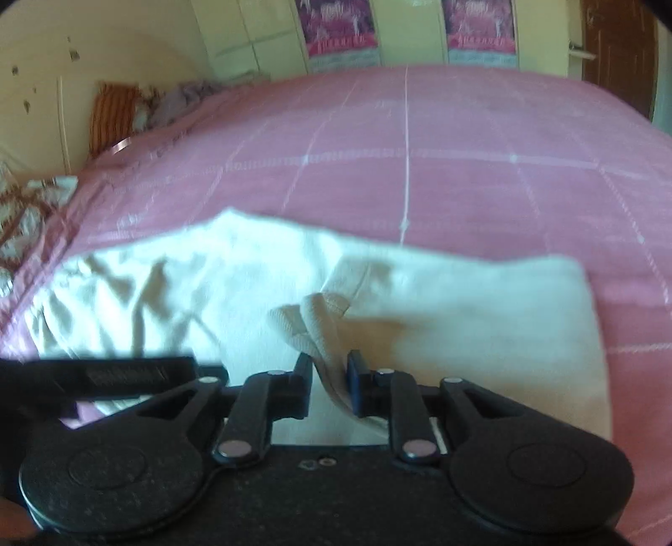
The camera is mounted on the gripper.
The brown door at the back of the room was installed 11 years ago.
Check: the bedspread at pixel x=420, y=147 nearer than 50 centimetres to camera? (Y/N)

Y

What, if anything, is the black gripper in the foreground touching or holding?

The gripper's jaws appear to be pinching a raised fold of the pale cloth in front of them.

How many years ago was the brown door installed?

11 years ago

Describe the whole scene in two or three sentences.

A black gripper in the foreground meets a pale piece of fabric spread on a pink cover with white lines. Behind it, a striped orange-brown cushion and other fabrics lie at the left. Two pink and purple posters and a brown door are visible at the back of the room.

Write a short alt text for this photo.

A black robotic gripper reaches toward pale fabric laid out on a wide pink surface in a room.

